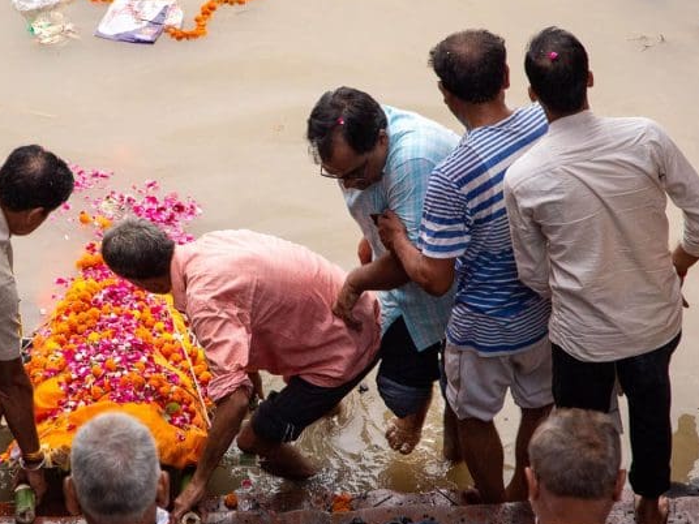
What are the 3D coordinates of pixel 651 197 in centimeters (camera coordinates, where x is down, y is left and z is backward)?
(-21, -97, -918)

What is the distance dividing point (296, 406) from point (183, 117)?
6.07 m

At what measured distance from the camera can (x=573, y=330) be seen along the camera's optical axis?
953cm

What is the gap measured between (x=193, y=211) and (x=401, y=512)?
17.4 ft

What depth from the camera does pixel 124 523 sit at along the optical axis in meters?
6.26

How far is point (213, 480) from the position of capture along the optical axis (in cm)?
1272

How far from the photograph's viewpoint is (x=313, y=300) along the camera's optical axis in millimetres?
11034

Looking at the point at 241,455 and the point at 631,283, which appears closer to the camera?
the point at 631,283

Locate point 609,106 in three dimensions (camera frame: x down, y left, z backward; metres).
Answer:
(-0.94, -1.57, -17.16)

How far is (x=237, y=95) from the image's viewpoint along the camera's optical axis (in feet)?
58.4

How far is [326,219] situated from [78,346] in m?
3.61

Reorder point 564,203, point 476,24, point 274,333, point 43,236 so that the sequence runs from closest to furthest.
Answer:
point 564,203
point 274,333
point 43,236
point 476,24

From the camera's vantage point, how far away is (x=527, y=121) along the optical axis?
31.9 ft

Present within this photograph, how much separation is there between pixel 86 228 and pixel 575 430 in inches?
360

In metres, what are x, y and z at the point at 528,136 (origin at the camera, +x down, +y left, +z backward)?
(-0.43, -0.61, -9.66)

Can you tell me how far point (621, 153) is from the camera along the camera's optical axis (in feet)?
29.8

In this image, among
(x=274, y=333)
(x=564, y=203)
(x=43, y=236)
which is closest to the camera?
(x=564, y=203)

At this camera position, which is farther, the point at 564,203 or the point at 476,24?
the point at 476,24

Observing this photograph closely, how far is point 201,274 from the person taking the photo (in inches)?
413

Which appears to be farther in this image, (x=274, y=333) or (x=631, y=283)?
(x=274, y=333)

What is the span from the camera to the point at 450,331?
1054 cm

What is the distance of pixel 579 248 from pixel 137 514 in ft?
10.8

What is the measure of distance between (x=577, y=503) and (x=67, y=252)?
29.8ft
